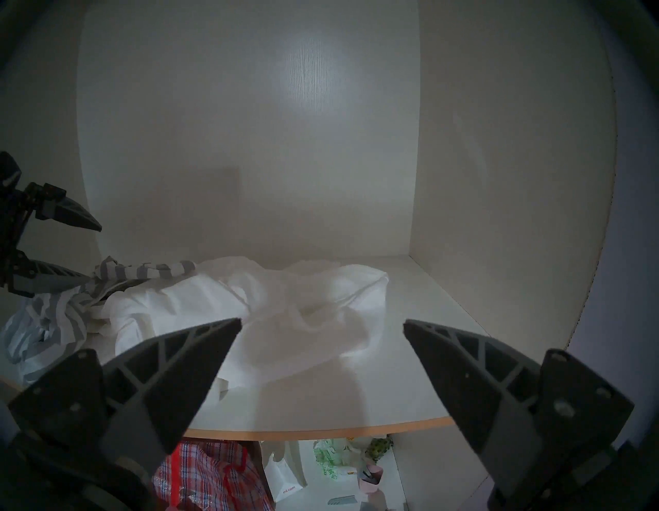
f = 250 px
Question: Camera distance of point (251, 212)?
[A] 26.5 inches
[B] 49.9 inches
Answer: [A]

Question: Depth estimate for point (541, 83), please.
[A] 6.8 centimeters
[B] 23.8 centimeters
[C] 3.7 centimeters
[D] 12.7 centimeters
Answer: [B]

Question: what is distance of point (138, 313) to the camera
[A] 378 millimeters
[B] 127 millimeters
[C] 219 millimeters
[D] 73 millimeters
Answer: [C]

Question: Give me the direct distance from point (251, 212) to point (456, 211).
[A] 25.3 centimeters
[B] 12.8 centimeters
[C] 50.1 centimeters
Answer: [C]

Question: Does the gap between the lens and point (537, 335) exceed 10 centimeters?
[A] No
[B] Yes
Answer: [B]

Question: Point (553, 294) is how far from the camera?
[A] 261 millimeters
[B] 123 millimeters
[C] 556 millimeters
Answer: [A]

